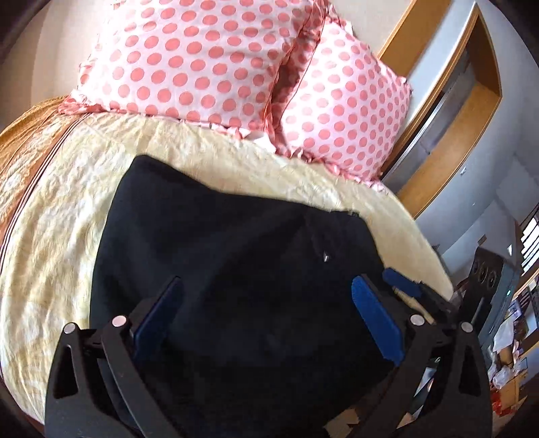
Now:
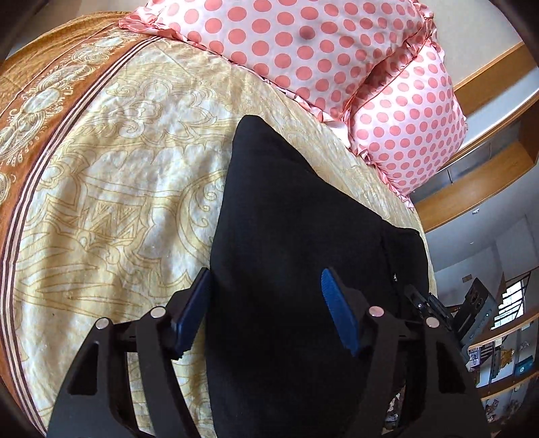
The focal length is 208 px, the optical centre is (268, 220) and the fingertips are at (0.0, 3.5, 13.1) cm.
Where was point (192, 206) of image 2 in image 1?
[94, 231]
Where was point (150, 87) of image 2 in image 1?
[77, 157]
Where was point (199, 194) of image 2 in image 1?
[100, 223]
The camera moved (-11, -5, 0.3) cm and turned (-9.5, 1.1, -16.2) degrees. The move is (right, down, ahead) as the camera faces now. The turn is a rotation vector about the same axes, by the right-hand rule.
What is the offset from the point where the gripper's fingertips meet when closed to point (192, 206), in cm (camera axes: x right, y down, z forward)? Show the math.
Match in image 1: (94, 231)
Lens distortion: too large to triangulate
Depth by eye ≈ 13.5 cm
Right of the camera ≈ -5.2 cm
Down from the camera ≈ -1.0 cm
From the fingertips = (right, down, depth) - fingertips = (-5.2, -1.0, 13.5) - (0.0, 3.5, 13.1) = (-5.2, -4.5, 0.4) cm
Is that point where the fingertips would close? no
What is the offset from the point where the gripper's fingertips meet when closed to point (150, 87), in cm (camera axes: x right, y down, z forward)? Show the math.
Match in image 1: (77, 157)
Lens distortion: too large to triangulate
Depth by eye ≈ 15.1 cm
Right of the camera ≈ -11.9 cm
Down from the camera ≈ -13.4 cm
From the fingertips = (right, down, depth) - fingertips = (-11.9, -13.4, 15.1) - (0.0, 3.5, 13.1) = (-11.9, -16.9, 2.0) cm
Is that point where the fingertips would close? no
